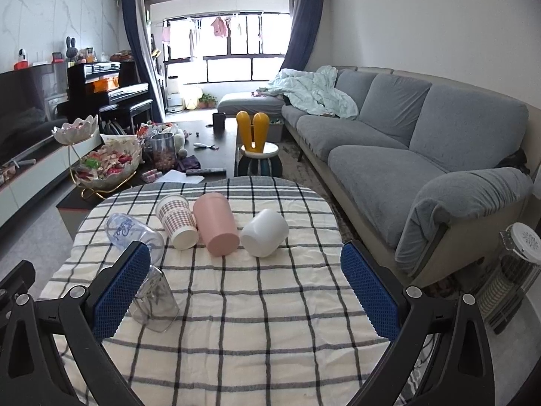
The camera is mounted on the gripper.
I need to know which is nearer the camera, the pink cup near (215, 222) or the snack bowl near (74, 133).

the pink cup

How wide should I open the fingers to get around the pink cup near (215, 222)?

6.6 centimeters

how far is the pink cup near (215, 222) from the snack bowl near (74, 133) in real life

61.9 centimeters

